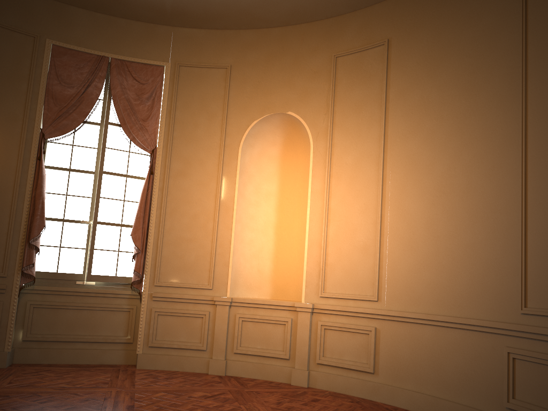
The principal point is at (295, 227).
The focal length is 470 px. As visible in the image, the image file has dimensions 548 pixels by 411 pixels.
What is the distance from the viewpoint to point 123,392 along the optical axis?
439 centimetres

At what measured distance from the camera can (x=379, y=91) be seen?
5144 millimetres

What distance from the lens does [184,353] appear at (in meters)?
5.58

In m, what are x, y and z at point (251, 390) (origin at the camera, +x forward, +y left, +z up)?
(4.75, 0.45, -1.64)

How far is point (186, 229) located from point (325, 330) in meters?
2.08

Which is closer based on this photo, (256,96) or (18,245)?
(18,245)

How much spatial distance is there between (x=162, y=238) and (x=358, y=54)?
314 cm

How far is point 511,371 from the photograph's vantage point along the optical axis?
11.7 feet

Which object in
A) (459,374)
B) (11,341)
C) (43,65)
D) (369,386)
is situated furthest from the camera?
(43,65)

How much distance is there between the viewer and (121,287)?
580 centimetres

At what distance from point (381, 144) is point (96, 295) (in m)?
3.78

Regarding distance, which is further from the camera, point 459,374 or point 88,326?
point 88,326

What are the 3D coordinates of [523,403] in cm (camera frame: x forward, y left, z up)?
(345, -165, -128)

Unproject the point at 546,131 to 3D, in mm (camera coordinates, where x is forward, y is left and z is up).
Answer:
(3520, -1856, 712)

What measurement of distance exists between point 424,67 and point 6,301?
5.07 meters

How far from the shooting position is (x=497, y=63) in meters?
4.05

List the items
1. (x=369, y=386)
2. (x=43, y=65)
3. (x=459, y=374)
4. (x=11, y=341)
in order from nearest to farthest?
(x=459, y=374) → (x=369, y=386) → (x=11, y=341) → (x=43, y=65)

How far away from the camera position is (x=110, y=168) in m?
5.84

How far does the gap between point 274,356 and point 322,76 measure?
3287 millimetres

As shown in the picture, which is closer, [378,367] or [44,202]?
[378,367]

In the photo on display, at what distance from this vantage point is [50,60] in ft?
18.3

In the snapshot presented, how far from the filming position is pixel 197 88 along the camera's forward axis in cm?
599

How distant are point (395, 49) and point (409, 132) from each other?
38.7 inches
